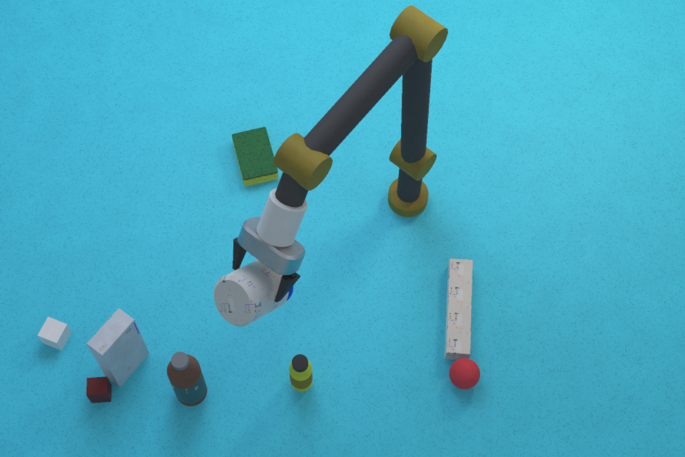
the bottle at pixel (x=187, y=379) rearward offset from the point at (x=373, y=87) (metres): 0.3
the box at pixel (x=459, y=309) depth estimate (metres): 2.1
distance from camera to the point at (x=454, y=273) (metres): 2.1
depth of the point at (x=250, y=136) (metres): 2.3
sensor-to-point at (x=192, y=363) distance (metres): 1.9
